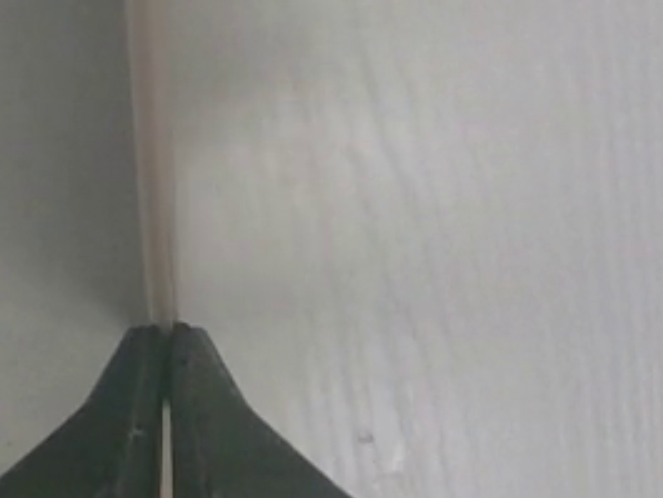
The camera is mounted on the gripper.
The estimated depth of the surface at column 128, row 439 from the camera is 9.7 cm.
From the lens, the surface at column 471, row 484 is about 22.2 cm away.
Seen from the camera, the surface at column 31, row 131 lies at a depth of 16.7 cm.
From where the picture was taken, the surface at column 531, row 146 is about 18.4 cm away.
Going straight from the surface at column 471, row 484 to the surface at column 31, row 131 covers 12.3 cm.
The z-distance from the camera to the surface at column 569, row 201 is 19.1 cm.
The distance from the surface at column 238, row 301 to the surface at column 128, row 439 is 9.3 cm.
The depth at the surface at column 163, row 286 is 18.6 cm.
